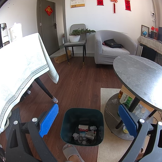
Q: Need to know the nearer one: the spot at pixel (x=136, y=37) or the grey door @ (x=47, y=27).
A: spot at pixel (x=136, y=37)
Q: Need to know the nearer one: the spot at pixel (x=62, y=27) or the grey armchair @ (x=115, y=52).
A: grey armchair @ (x=115, y=52)
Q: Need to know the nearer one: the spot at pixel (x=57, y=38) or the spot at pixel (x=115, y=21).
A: spot at pixel (x=115, y=21)
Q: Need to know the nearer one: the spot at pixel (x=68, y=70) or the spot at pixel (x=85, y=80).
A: spot at pixel (x=85, y=80)
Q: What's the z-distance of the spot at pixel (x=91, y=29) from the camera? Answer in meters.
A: 1.40
